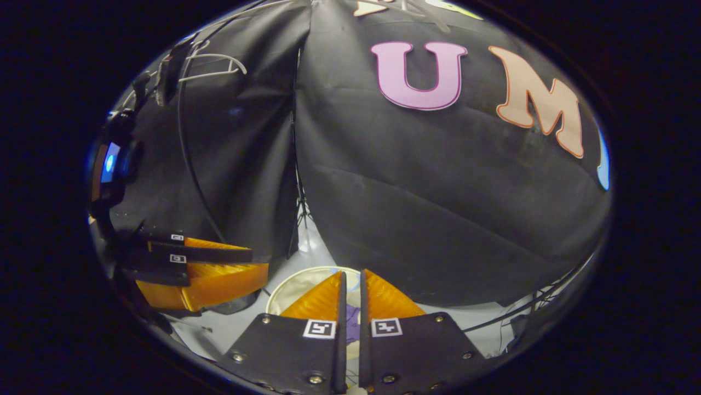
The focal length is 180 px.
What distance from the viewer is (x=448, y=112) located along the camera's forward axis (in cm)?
36.8

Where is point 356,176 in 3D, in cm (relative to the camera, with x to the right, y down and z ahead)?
(2.0, -11.0, 64.7)

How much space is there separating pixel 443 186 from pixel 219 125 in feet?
2.63

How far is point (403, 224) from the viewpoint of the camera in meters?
0.63

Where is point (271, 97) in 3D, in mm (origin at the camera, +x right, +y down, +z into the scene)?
(-323, -481, 529)

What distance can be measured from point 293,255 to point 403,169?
3.230 feet

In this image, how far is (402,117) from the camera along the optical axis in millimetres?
456

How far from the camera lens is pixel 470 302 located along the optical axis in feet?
1.99

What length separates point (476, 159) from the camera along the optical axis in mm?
386

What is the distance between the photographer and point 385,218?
2.177ft

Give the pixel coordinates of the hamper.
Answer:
(298, 282)

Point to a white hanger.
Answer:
(211, 63)

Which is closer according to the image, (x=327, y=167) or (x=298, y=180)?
(x=327, y=167)

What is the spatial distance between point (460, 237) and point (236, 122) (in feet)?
3.08

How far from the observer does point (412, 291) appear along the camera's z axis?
788mm

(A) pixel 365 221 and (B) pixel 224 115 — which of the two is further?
(A) pixel 365 221

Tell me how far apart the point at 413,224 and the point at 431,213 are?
89mm

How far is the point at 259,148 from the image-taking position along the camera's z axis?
24.09 inches

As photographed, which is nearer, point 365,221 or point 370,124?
point 370,124

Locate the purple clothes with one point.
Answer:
(352,321)
